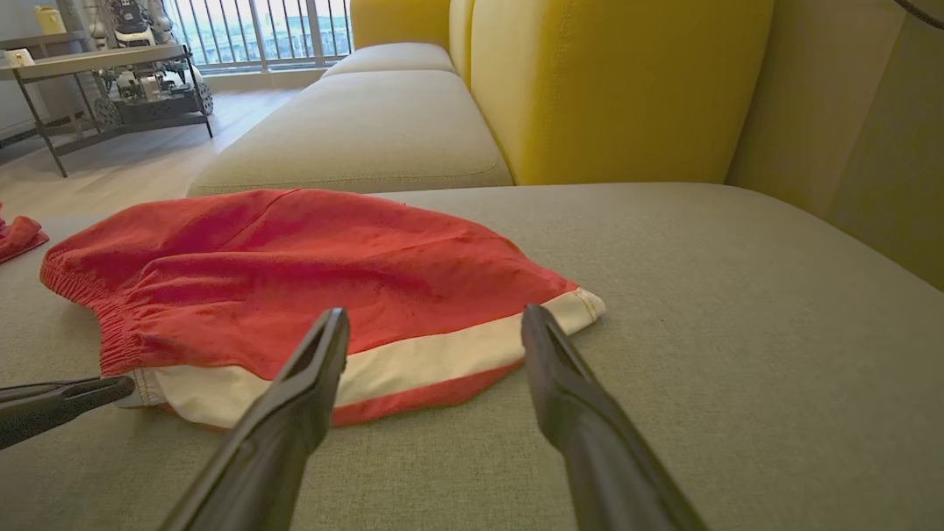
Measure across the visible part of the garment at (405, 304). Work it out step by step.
Actual size ≈ 32.9 cm
Opposite edges: (93, 312), (602, 300)
Size in pixels = √((602 − 93)² + (312 − 300)²) = 509 px
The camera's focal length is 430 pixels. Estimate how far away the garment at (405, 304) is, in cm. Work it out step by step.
Distance = focal length × actual size / size in pixels = 430 × 32.9 / 509 = 27.8 cm
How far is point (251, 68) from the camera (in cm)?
386.9
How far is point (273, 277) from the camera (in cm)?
29.3
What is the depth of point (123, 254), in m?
0.306
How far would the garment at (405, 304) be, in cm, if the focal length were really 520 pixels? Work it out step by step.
Distance = focal length × actual size / size in pixels = 520 × 32.9 / 509 = 33.6 cm
